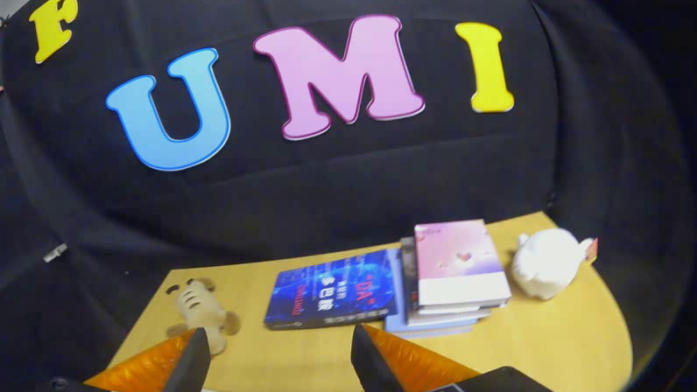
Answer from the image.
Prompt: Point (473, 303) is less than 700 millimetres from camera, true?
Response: yes

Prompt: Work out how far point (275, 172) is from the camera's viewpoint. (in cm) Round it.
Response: around 73 centimetres

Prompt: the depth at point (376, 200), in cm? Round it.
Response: around 78 centimetres

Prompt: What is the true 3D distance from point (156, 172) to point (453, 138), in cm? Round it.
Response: around 84 centimetres

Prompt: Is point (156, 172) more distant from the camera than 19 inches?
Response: yes

